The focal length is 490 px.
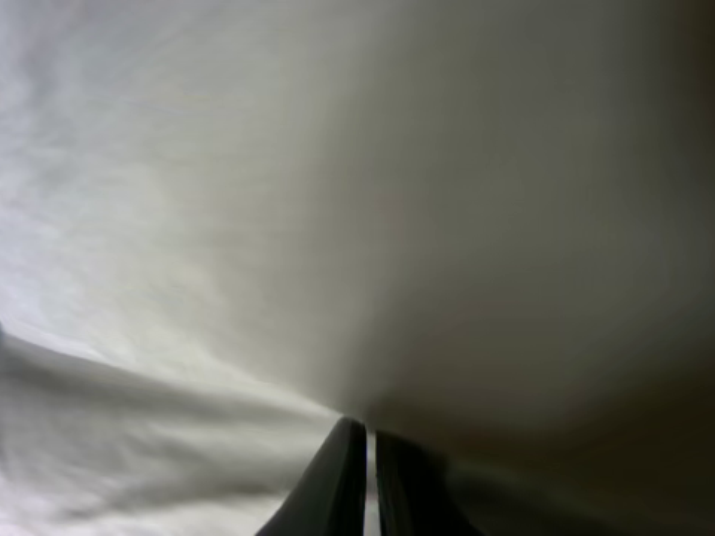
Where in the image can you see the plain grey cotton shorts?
[195,224]

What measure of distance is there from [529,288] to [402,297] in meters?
0.022

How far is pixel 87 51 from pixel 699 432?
0.499ft

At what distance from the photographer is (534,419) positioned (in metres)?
0.080

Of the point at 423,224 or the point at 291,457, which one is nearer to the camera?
the point at 423,224

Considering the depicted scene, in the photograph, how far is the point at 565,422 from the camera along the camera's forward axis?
0.256 ft

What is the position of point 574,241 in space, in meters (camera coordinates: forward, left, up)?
(0.070, -0.032, 0.004)

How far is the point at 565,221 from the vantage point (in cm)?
7.0

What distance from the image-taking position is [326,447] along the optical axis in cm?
7.8

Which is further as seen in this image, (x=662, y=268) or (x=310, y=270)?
(x=310, y=270)

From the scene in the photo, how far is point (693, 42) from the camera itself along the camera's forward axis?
0.184ft

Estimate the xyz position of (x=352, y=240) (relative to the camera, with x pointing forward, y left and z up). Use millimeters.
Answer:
(88, 1, 5)

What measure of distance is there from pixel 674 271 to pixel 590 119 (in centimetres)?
2.4

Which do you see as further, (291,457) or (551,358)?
(291,457)

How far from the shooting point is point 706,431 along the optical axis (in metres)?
0.067

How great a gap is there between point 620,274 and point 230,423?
0.099m

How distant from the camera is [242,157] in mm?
99

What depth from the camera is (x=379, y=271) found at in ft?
0.283
